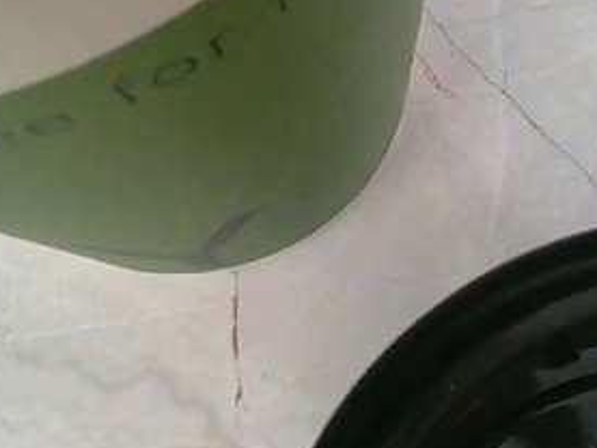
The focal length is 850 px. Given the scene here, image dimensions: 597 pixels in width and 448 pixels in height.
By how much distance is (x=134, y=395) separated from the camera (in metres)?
0.14

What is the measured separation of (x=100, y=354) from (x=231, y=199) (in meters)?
0.06

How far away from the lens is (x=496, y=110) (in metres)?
0.14

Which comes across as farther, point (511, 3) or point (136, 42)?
point (511, 3)

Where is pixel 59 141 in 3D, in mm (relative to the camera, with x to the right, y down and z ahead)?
(-15, -5, 55)

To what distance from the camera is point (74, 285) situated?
0.466 ft

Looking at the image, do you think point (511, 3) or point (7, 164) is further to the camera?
point (511, 3)

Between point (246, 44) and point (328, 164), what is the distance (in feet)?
0.15

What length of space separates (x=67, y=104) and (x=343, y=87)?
3.3 centimetres

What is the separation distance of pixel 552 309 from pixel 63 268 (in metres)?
0.09

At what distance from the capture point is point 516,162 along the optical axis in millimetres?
136

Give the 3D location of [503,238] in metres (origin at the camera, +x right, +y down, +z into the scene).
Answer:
(0.033, 0.002, 0.134)

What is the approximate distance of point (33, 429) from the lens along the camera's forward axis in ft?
0.45

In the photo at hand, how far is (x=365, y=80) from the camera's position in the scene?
8.3 cm

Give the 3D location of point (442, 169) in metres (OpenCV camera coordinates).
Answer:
(0.023, -0.009, 0.137)

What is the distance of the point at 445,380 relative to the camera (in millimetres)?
90

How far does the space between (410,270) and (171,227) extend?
0.06m

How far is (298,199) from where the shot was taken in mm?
104

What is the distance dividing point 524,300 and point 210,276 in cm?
6.3

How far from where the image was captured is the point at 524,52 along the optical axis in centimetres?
14.0
